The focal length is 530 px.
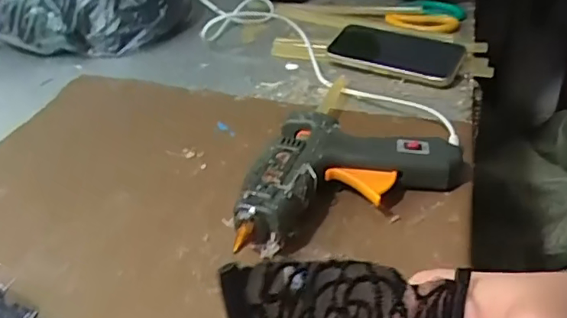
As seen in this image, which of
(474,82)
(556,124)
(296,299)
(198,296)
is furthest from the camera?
(556,124)

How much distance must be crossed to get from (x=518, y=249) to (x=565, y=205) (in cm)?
13.4

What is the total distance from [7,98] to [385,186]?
49.7cm

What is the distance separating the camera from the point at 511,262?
1.034m

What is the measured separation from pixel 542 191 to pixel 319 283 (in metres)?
1.040

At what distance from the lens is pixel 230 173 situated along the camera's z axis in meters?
0.492

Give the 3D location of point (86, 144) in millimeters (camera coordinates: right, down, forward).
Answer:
(-198, -15, 537)

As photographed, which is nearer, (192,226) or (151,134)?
(192,226)

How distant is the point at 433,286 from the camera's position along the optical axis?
0.177 metres

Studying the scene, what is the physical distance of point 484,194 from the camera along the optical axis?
3.443 ft

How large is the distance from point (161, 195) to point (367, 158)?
18.2cm

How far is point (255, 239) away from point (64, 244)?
162 millimetres

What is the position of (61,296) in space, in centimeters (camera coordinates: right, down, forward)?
(-16.0, 10.0, 38.6)

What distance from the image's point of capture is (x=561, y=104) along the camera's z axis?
1.680 m

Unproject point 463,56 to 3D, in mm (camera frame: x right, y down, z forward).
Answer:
(209, -119, 616)

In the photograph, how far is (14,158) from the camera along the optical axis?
0.530 m

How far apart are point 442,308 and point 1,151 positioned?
49.6 centimetres

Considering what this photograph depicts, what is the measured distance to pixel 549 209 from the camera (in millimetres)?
1055

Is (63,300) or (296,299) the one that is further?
(63,300)

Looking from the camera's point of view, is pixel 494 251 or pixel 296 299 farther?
pixel 494 251

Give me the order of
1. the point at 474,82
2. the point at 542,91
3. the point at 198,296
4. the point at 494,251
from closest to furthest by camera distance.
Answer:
the point at 198,296
the point at 474,82
the point at 494,251
the point at 542,91

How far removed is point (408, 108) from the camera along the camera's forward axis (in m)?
0.541

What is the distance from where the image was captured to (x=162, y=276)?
399 millimetres
